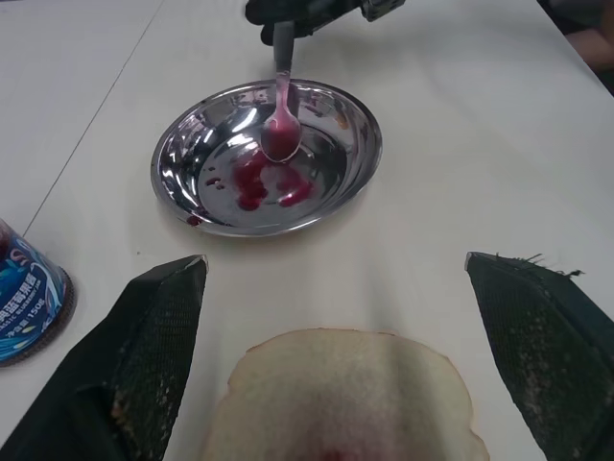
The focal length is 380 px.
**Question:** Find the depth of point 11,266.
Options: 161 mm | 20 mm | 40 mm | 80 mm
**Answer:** 161 mm

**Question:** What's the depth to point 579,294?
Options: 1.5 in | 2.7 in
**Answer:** 2.7 in

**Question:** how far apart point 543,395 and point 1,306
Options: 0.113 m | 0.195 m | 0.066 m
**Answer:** 0.195 m

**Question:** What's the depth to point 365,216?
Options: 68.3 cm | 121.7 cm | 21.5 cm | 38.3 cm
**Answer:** 21.5 cm

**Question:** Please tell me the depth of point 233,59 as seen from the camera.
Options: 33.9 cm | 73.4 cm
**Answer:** 33.9 cm

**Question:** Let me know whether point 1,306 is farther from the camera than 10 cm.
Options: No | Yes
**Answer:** Yes

